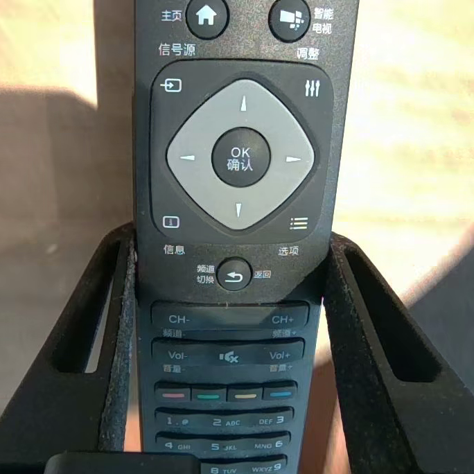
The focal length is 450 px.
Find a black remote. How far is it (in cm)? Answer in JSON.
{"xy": [246, 59], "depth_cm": 8.7}
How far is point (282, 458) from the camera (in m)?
0.117
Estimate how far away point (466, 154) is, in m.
0.172
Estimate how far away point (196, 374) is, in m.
0.107
